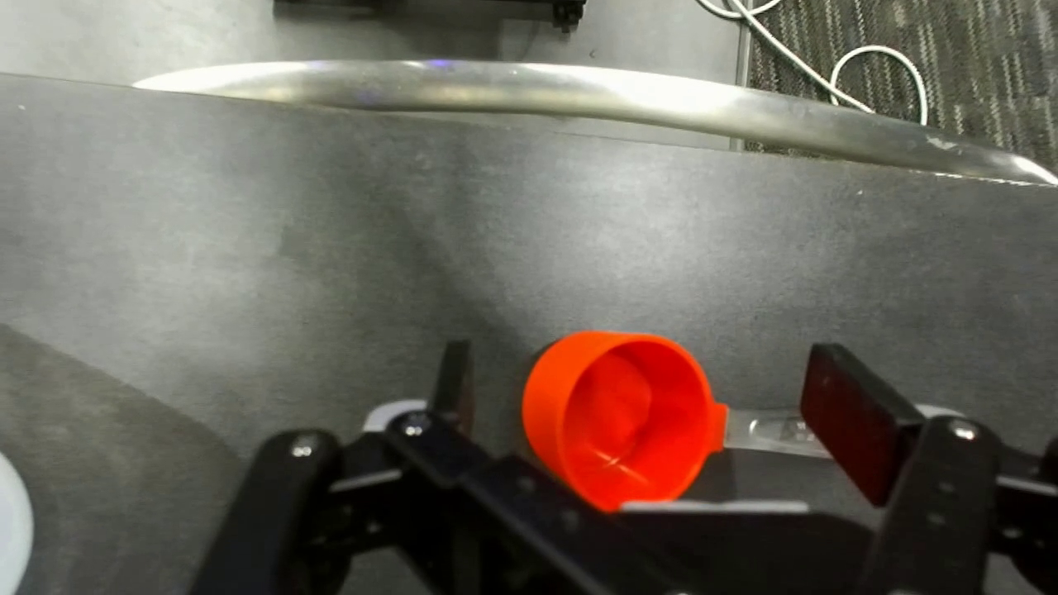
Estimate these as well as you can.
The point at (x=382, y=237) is 0cm above the table.
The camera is 22cm above the table.
